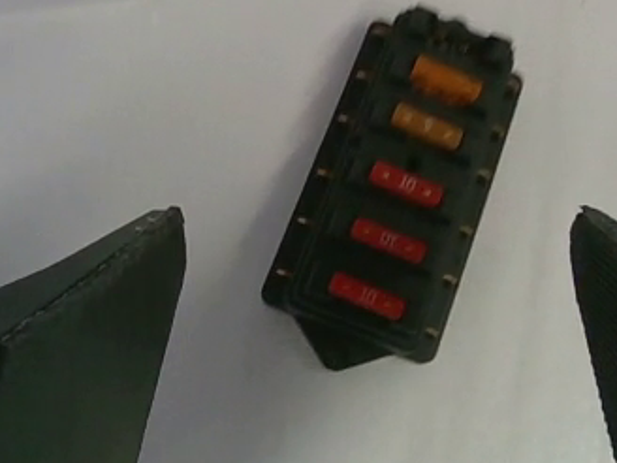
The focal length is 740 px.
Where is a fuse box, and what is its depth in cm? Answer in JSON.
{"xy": [399, 187], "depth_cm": 19.0}
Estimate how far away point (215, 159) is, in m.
0.218
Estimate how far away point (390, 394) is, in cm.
20.6
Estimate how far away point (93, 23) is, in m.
0.226
